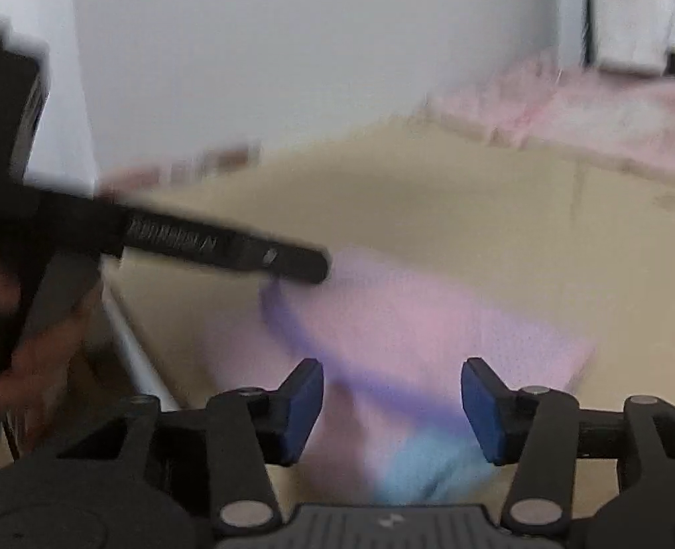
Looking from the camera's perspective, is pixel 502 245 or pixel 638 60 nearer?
pixel 502 245

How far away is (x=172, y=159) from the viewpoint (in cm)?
53.0

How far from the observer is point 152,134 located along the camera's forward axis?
1.652ft

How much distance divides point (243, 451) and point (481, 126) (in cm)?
60.9

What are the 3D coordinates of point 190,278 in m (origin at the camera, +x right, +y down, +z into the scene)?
(-0.105, 0.003, 0.343)

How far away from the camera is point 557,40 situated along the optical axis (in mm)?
877

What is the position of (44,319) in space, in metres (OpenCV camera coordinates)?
(-0.129, 0.021, 0.190)

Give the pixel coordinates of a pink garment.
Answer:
(429, 318)

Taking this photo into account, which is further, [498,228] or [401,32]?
[401,32]

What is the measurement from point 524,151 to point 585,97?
227mm

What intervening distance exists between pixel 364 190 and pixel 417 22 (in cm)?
36.3

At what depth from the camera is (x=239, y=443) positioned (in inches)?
3.05

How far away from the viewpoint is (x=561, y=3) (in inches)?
32.86

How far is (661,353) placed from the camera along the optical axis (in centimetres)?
22.0

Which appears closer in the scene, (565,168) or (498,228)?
(498,228)

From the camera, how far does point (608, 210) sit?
0.381 meters

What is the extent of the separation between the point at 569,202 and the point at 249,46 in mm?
392

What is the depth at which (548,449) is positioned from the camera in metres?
0.071
